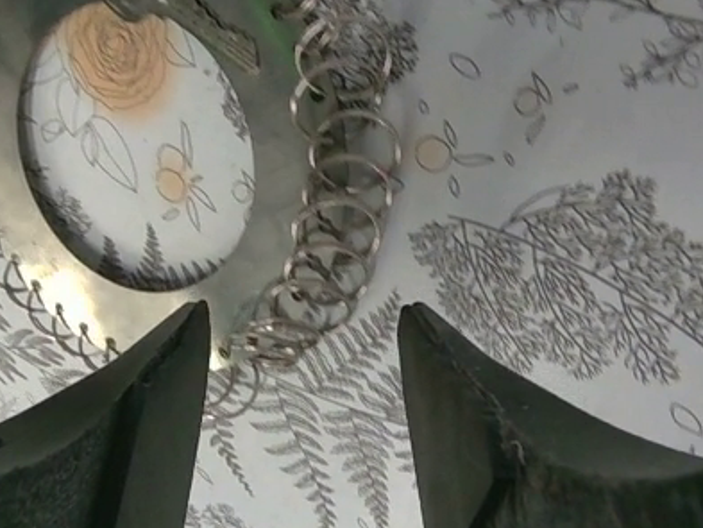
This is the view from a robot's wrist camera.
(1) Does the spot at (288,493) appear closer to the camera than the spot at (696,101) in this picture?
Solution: no
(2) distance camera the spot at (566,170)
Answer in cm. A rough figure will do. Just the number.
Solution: 16
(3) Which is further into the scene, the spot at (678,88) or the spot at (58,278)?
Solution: spot at (58,278)
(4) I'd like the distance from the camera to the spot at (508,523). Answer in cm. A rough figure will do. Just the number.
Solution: 7
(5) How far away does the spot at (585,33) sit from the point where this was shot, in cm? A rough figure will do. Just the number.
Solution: 15
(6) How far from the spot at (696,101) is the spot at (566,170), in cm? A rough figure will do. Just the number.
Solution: 3
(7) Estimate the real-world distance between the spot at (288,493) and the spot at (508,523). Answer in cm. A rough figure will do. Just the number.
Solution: 17
